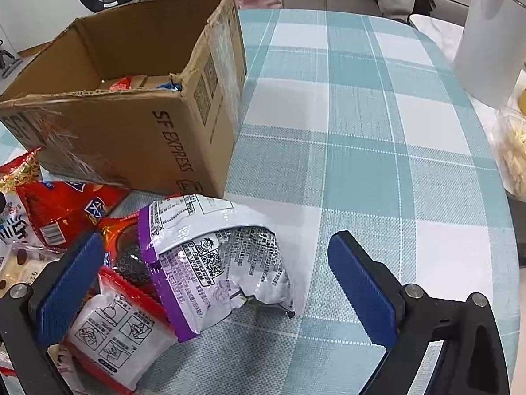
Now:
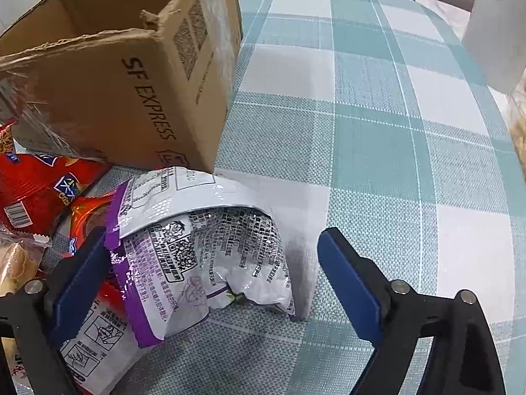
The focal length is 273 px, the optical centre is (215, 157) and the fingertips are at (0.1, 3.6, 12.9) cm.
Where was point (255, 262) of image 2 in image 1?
[262, 270]
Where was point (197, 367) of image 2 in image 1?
[212, 358]
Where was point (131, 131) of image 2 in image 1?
[155, 163]
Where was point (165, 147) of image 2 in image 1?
[183, 177]
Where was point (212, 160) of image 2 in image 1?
[222, 186]
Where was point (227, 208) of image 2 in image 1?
[241, 227]
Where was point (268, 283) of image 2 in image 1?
[273, 286]
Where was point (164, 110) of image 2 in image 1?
[185, 149]
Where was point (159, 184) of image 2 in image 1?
[185, 209]
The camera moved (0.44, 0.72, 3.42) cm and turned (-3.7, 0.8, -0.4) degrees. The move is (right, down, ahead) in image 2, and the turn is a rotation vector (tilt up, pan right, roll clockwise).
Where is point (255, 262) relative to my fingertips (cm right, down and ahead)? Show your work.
In image 1: (262, 270)
Lens distortion: too large to triangulate
Estimated depth ~ 11.7 cm
Right of the camera ~ 1.8 cm
Down from the camera ~ 4.7 cm
From the fingertips = (right, down, depth) - fingertips = (1.8, 4.7, 11.7) - (0.1, 3.6, 12.9) = (1.7, 1.1, -1.2) cm
Between the fingers? yes
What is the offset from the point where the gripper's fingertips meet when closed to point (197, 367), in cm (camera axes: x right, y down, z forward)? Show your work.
In image 1: (212, 358)
Lens distortion: large, but it has little effect on this depth
Corrected for the turn = (212, 358) rotated by (3.7, -0.8, 0.4) degrees = (207, 332)
Disparity in y = 332 - 367 = -35 px
Pixels from centre = 332 - 157 = 175 px
Depth = (focal length * move down - pixels from centre * move ahead) / disparity = (273 * 0.72 - 175 * 3.42) / (-35) = (196.56 - 598.5) / (-35) = -401.94 / (-35) = 11.5 cm
Right of the camera ~ -1.0 cm
Down from the camera ~ 11.3 cm
From the fingertips = (right, down, depth) - fingertips = (-1.0, 11.3, 11.5) - (0.1, 3.6, 12.9) = (-1.1, 7.7, -1.4) cm
Between the fingers? no
